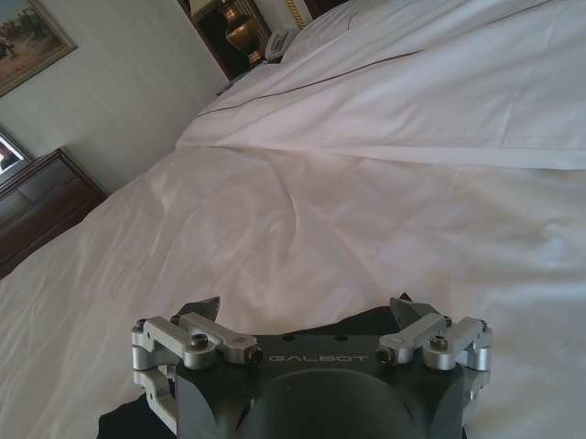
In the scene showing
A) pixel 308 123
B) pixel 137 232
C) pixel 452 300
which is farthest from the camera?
pixel 137 232

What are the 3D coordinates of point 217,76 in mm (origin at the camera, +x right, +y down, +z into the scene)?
(-673, -1372, 3365)

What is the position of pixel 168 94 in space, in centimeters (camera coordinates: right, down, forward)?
(-108.2, -113.9, 319.4)

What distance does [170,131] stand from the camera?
327.4cm

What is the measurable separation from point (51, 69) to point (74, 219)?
1.205 m

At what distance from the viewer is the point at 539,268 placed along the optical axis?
0.922 feet

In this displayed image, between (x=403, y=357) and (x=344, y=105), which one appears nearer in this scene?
(x=403, y=357)

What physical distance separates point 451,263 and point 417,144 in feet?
0.628

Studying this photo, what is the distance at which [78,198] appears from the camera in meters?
2.634

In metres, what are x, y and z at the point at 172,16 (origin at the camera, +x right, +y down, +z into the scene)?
(-1.007, -1.777, 3.079)

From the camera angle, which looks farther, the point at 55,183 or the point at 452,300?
the point at 55,183

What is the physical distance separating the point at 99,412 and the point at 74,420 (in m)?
0.040

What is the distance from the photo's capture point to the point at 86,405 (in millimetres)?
443

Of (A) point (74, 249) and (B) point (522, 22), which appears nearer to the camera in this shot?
(B) point (522, 22)

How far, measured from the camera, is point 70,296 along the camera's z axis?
76.9 centimetres

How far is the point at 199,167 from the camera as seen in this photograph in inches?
38.54

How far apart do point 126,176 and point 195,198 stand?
105.40 inches

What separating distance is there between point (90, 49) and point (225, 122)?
251.3cm

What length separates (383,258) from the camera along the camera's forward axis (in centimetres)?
36.9

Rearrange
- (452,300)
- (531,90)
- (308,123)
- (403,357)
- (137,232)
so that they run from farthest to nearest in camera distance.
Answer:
1. (137,232)
2. (308,123)
3. (531,90)
4. (452,300)
5. (403,357)

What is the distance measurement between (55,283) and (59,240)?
0.461m

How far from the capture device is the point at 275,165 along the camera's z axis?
0.780 metres

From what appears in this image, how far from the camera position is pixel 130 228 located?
36.47 inches
